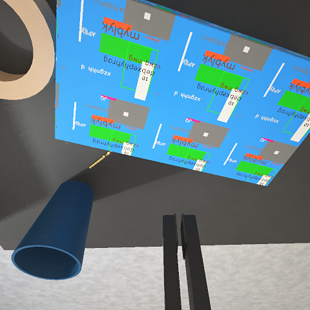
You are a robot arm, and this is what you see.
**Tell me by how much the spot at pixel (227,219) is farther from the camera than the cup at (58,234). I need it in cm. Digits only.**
13.4

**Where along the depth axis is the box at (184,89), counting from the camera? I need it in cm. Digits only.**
16.9

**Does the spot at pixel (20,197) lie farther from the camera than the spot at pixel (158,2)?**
Yes.

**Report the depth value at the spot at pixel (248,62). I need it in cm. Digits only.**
15.7

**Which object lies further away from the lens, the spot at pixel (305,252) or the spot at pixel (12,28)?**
spot at pixel (305,252)

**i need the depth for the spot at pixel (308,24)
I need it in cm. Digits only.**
21.1

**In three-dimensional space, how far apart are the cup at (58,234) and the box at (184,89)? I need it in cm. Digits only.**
20.9

